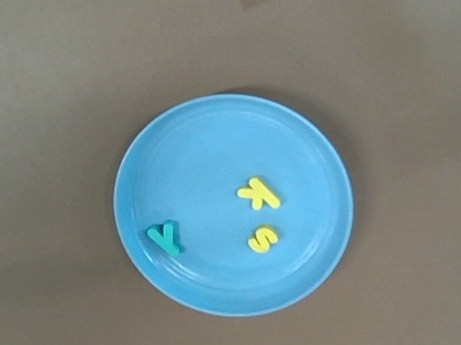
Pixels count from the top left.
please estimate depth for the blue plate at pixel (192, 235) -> 45.4 cm
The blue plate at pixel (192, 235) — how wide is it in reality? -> 19.7 cm
